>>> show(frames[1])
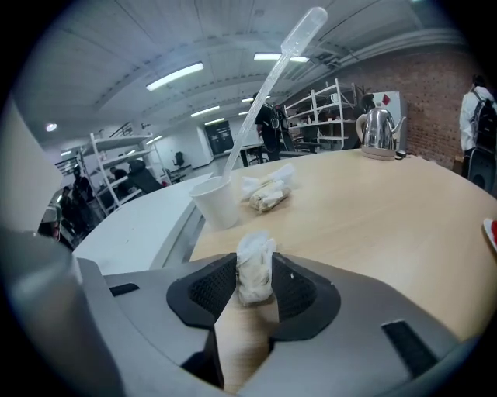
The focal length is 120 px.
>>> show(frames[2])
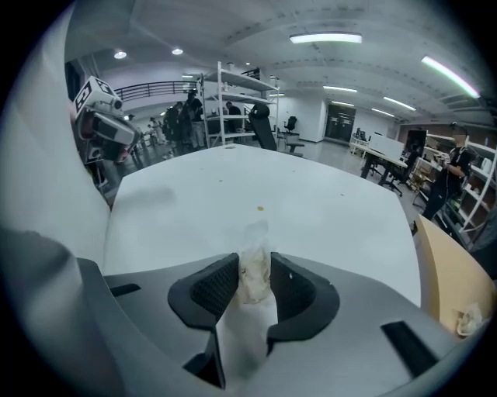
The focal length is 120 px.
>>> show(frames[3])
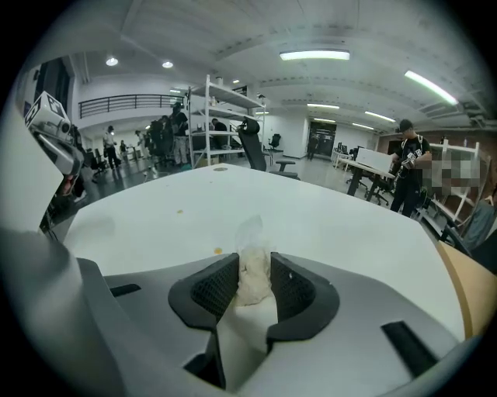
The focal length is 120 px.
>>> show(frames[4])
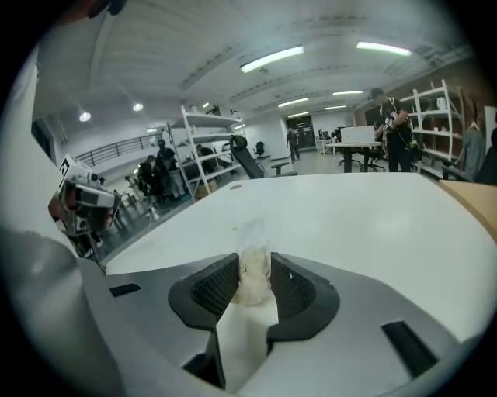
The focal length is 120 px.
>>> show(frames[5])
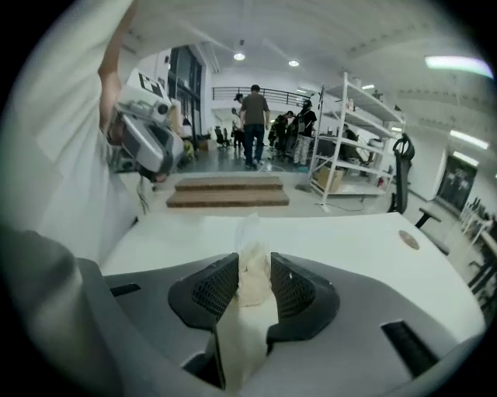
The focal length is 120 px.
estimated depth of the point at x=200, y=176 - 2.1 m
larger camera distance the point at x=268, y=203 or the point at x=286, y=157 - the point at x=286, y=157
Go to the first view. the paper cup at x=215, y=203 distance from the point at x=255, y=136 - 2.0 m
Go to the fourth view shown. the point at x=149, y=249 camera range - 0.2 m
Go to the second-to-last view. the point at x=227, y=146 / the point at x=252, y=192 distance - 2.9 m
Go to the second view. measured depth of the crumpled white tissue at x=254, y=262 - 0.1 m
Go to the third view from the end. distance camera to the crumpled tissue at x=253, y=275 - 0.1 m
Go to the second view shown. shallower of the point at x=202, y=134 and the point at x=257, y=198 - the point at x=257, y=198
